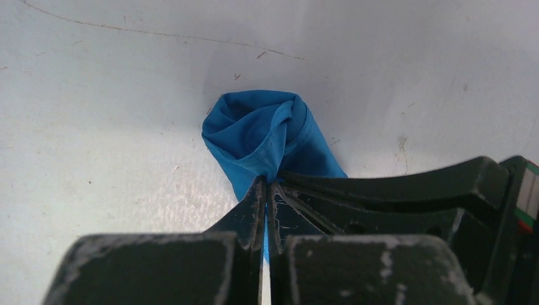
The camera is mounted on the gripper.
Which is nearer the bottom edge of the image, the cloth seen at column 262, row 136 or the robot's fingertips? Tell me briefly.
The robot's fingertips are nearer the bottom of the image than the cloth seen at column 262, row 136.
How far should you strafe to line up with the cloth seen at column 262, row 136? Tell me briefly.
3 millimeters to the left, approximately.
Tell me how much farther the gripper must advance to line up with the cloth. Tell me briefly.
I'd say 24 millimeters.
